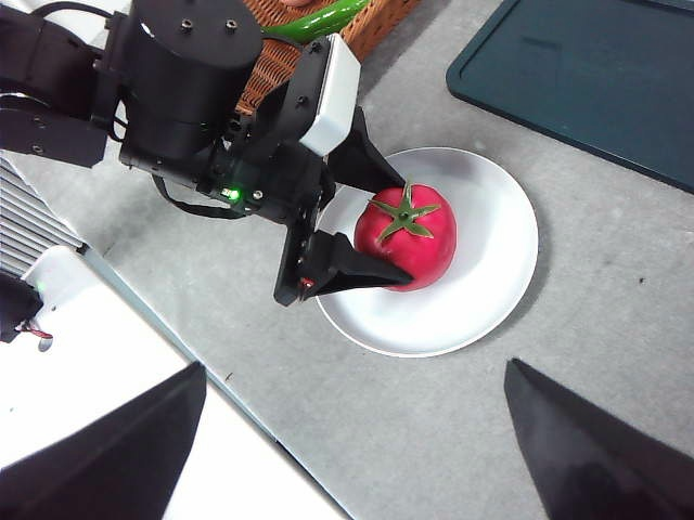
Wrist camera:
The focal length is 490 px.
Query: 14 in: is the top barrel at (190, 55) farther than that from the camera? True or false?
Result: false
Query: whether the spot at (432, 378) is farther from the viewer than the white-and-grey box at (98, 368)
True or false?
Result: false
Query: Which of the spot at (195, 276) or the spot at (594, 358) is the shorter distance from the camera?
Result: the spot at (594, 358)
